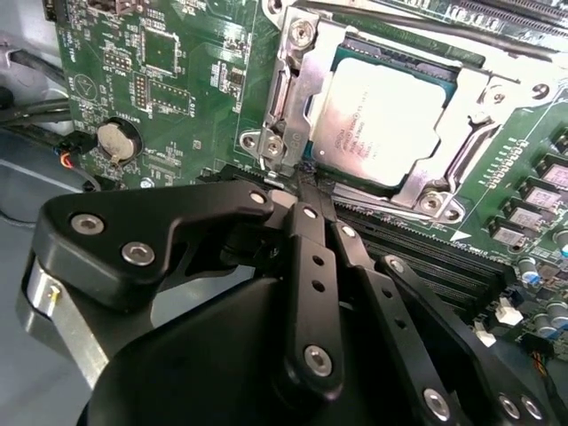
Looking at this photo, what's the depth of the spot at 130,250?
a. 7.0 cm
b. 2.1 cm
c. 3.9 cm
a.
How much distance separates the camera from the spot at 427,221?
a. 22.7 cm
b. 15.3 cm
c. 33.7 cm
b.
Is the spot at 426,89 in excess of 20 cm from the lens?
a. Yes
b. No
b.
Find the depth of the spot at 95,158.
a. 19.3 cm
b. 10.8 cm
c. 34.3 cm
a.
